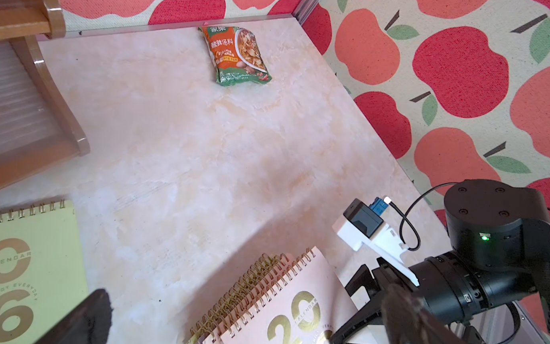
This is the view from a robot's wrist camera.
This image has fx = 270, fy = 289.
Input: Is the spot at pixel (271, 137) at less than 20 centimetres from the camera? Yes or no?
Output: No
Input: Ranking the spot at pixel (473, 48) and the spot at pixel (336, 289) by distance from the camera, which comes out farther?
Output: When the spot at pixel (473, 48) and the spot at pixel (336, 289) are compared by camera distance, the farther is the spot at pixel (473, 48).
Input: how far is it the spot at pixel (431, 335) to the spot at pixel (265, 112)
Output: distance from the spot at pixel (431, 335) to the spot at pixel (265, 112) is roughly 45.2 centimetres
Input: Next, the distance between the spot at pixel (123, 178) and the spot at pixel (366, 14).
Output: The spot at pixel (123, 178) and the spot at pixel (366, 14) are 65.7 centimetres apart.
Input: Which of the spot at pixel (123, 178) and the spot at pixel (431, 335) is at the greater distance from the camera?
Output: Between the spot at pixel (123, 178) and the spot at pixel (431, 335), the object deeper in the scene is the spot at pixel (123, 178).
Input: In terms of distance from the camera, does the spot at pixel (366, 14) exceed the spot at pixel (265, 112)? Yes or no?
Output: Yes
